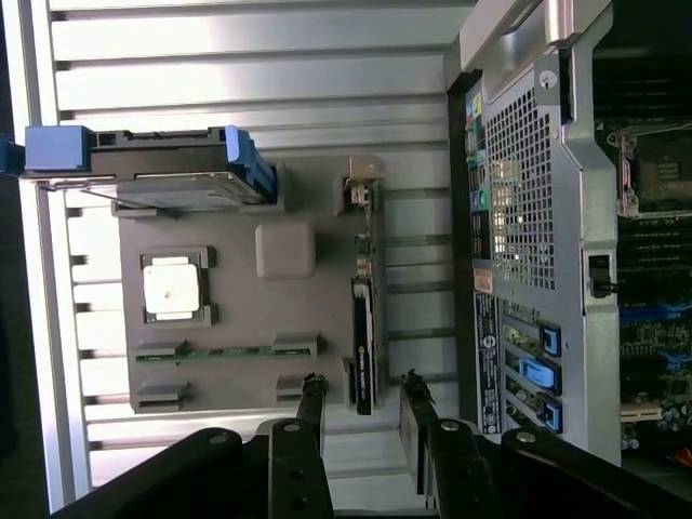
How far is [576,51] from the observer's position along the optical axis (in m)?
0.205

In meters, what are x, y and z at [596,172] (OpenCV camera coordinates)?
(0.114, -0.042, 0.192)

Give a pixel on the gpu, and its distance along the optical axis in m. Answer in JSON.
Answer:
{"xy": [363, 324], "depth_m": 0.281}

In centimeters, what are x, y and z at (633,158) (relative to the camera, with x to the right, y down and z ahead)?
(23.4, -8.6, 34.3)

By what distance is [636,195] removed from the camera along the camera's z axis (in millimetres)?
344

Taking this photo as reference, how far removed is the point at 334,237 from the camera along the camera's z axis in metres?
0.354

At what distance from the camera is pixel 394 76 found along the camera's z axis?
35.4 centimetres

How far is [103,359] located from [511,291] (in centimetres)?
33.1

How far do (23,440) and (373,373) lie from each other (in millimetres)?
1544

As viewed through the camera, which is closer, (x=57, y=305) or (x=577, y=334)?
(x=577, y=334)

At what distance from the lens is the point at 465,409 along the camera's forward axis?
0.356 metres

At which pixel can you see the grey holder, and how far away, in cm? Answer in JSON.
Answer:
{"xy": [249, 314], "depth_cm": 35.4}

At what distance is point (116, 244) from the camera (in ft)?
1.160

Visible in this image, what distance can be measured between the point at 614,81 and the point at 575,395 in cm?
27.0

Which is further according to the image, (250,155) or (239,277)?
(239,277)

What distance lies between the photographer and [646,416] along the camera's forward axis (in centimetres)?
34.2

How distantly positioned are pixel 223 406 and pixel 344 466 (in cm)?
11.7

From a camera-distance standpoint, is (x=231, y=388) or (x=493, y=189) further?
(x=231, y=388)

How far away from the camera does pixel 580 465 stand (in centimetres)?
8.7
